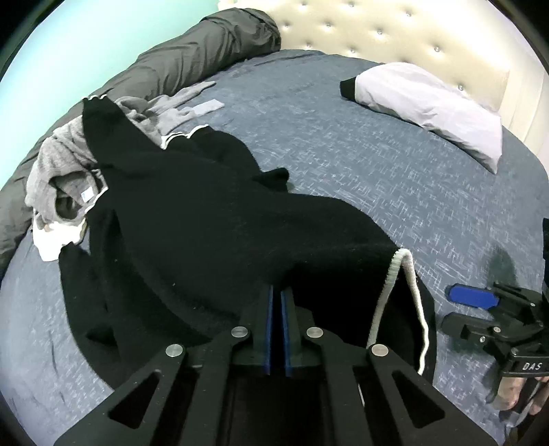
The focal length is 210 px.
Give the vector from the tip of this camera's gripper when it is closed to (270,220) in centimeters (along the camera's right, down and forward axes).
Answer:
(-0.3, -4.5, 3.0)

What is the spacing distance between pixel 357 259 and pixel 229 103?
1.677ft

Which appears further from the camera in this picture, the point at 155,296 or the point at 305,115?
the point at 305,115

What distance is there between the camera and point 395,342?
0.408 feet

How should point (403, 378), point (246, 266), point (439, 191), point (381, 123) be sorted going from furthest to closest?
point (381, 123) → point (439, 191) → point (246, 266) → point (403, 378)

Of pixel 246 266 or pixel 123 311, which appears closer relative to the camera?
pixel 246 266

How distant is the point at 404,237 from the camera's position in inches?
8.23

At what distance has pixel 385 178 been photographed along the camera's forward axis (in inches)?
10.04

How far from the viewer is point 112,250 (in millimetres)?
203

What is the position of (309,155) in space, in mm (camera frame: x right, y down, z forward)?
(50, -116, 295)

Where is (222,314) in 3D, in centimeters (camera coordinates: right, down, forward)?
(-3.8, 5.6, 13.8)

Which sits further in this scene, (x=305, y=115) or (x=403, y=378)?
(x=305, y=115)

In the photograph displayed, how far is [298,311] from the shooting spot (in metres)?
0.093

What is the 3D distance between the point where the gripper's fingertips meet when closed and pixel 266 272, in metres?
0.013

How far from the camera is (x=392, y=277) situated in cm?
9.7

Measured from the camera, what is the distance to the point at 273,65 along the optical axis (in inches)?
22.31

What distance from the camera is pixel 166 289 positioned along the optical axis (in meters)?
0.159

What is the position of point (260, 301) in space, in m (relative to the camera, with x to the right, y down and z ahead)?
(-0.007, 0.033, 0.099)

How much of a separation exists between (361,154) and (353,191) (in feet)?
0.265

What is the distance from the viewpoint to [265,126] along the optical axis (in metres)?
0.358

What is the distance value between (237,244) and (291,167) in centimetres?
17.7

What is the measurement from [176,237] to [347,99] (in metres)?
0.449

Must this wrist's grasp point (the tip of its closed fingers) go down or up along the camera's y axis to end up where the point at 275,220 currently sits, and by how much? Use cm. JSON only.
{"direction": "up", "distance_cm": 4.5}

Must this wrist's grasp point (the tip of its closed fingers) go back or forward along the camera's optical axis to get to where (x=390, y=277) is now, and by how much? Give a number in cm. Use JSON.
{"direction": "back", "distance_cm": 3.3}

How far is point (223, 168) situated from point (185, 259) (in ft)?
0.323

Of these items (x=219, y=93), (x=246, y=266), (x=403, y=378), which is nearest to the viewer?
(x=403, y=378)

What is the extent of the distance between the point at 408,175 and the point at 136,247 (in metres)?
0.356
